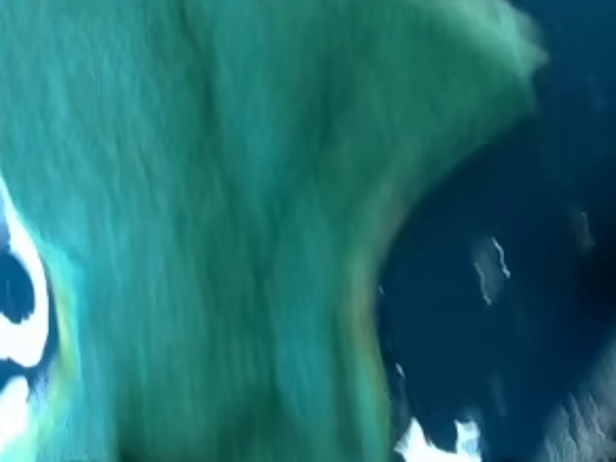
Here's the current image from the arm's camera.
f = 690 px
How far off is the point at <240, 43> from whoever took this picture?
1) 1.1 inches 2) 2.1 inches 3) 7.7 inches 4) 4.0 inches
4) 4.0 inches
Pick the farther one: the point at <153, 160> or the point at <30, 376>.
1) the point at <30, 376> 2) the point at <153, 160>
1) the point at <30, 376>
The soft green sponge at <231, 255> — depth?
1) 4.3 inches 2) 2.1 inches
1) 4.3 inches
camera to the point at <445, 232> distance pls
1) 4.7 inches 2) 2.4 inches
1) 4.7 inches
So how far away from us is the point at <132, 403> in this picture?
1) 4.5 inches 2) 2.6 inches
1) 4.5 inches
